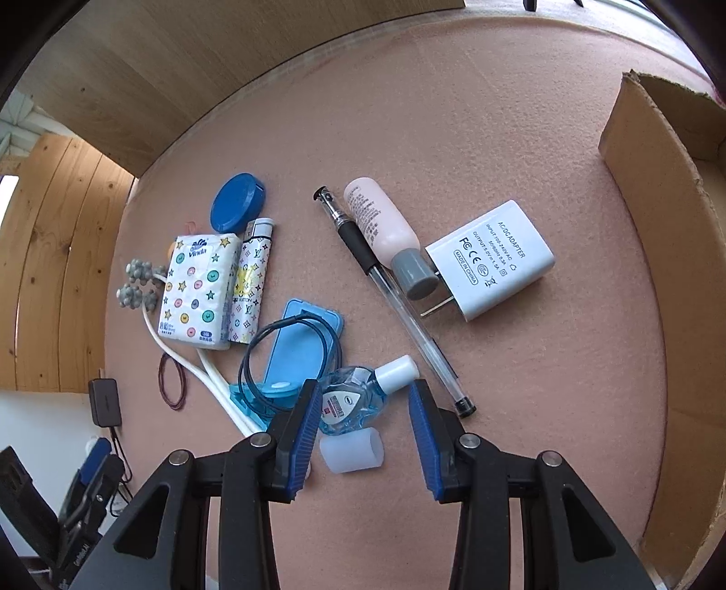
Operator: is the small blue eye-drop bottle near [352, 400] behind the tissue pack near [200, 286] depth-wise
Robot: no
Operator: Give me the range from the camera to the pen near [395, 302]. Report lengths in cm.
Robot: 13.2
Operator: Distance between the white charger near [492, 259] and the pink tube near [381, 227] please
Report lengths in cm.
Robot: 4.9
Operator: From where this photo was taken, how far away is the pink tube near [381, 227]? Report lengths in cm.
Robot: 11.8
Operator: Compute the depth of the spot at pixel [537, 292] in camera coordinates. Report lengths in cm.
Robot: 11.3
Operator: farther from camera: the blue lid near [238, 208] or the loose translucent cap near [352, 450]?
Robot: blue lid
